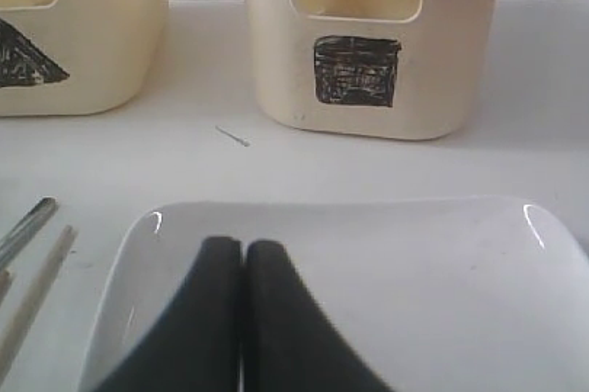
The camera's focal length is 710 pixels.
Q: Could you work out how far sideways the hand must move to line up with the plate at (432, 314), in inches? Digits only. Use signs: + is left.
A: -3.9
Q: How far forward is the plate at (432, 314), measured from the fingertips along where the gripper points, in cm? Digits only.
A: 20.4
